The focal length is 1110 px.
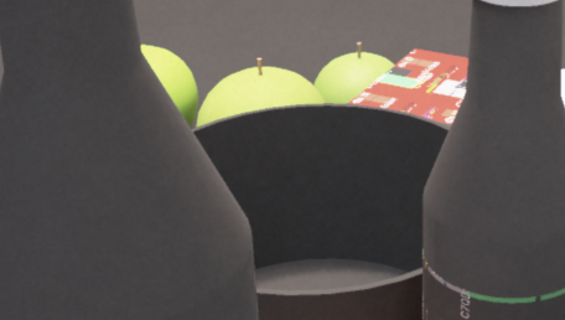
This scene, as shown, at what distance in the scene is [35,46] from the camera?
0.801ft

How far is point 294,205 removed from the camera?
23.26 inches

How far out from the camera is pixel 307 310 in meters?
0.423

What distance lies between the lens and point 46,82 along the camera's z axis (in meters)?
0.247

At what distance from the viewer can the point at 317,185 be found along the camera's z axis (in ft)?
1.923

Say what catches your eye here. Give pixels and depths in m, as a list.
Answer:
- bottle (507,228): 0.364 m

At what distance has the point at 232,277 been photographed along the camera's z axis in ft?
0.884

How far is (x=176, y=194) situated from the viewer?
0.260m

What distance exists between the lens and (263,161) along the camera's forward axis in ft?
1.889
